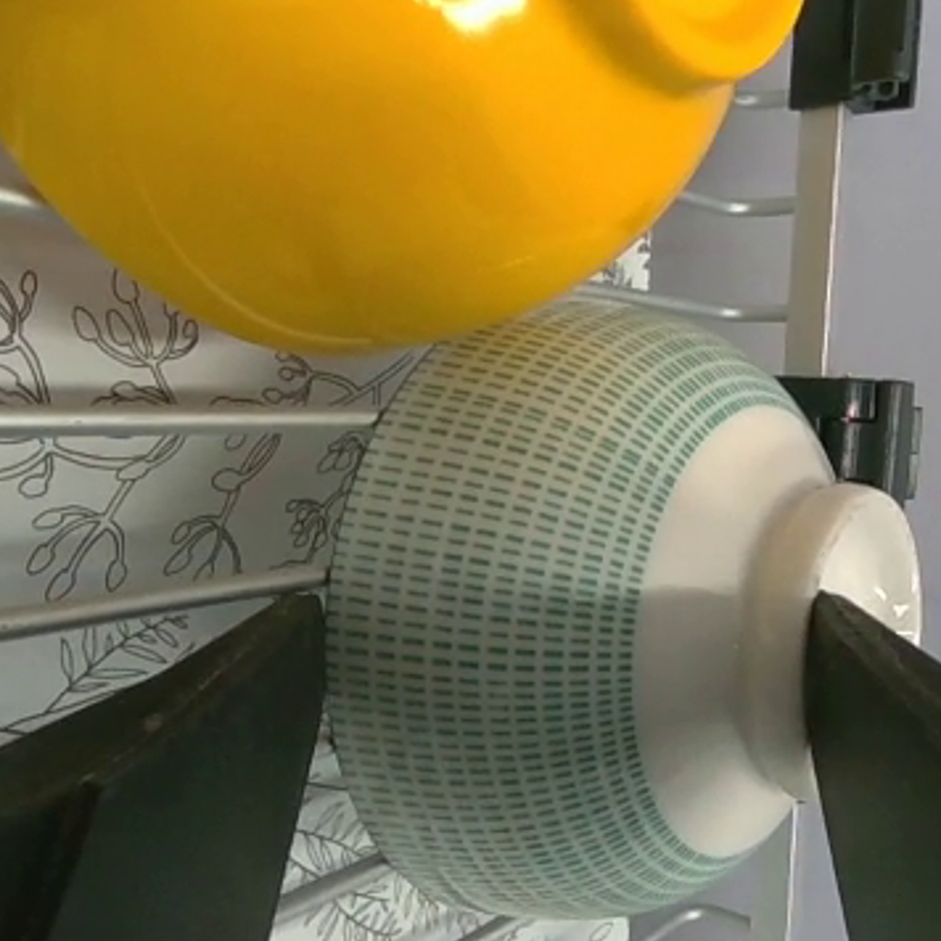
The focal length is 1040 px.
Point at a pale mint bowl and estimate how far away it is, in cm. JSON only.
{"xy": [569, 630], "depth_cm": 13.6}
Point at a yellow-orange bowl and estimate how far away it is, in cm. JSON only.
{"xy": [358, 48], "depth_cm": 9.2}
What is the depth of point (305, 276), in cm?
11.1
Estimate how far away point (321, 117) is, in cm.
9.6
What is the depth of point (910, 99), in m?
0.21
